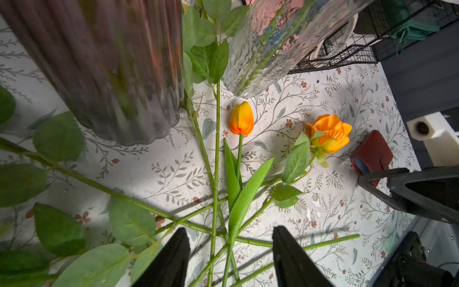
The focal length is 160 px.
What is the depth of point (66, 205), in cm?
15.5
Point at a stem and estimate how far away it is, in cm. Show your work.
Position in the image: (241, 135)
Edges: (237, 179), (241, 133)
Size in pixels = sqrt((241 - 237)^2 + (179 - 133)^2) = 46 px
Real size ≈ 5.8 cm
Distance from the camera = focal length * real size / size in pixels = 160 * 5.8 / 46 = 20.2 cm
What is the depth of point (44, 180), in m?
0.149
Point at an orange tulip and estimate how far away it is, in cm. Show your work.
Position in the image: (241, 121)
Edges: (239, 134), (245, 101)
Size in pixels = sqrt((245 - 239)^2 + (134 - 101)^2) = 34 px
Real size ≈ 4.4 cm
Distance from the camera = focal length * real size / size in pixels = 160 * 4.4 / 34 = 20.7 cm
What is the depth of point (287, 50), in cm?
15.9
